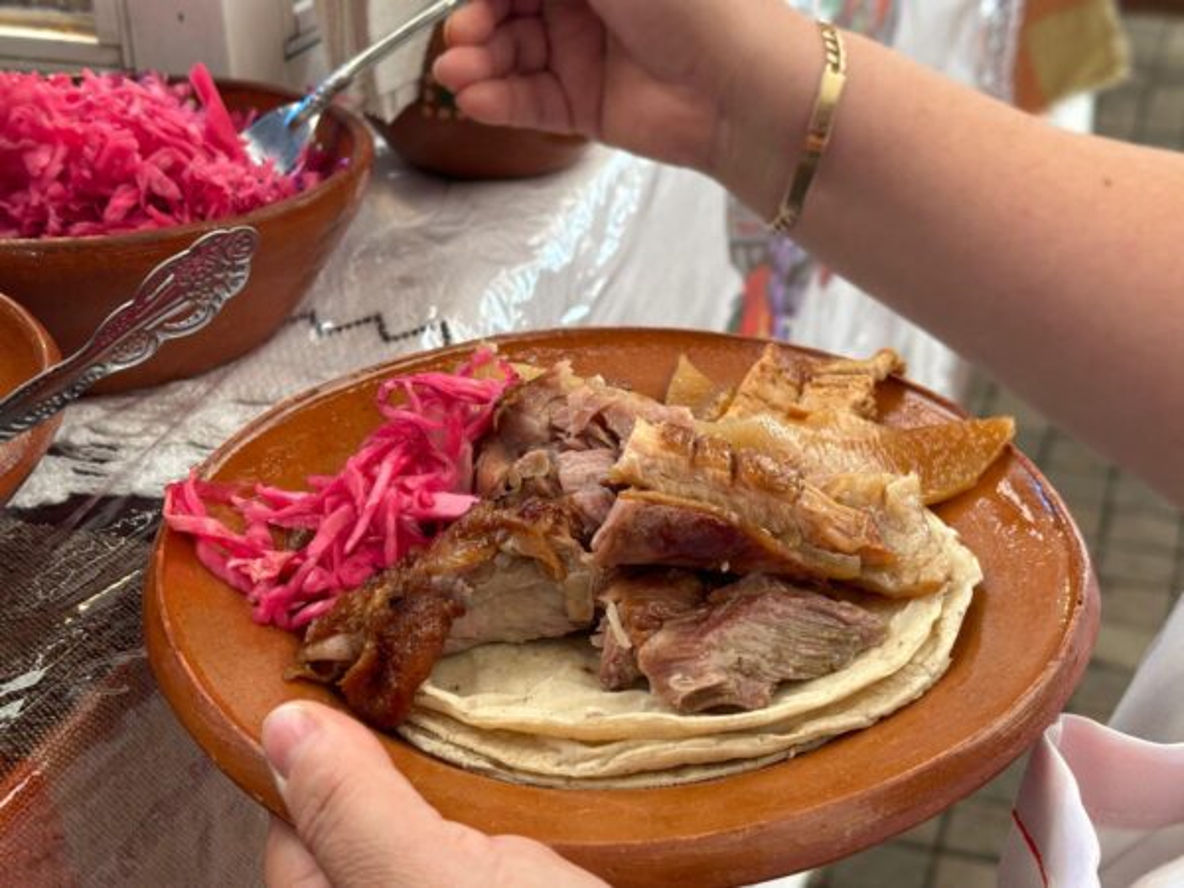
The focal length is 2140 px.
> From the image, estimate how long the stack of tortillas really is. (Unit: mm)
140 mm
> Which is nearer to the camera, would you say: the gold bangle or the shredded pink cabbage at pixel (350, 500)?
The shredded pink cabbage
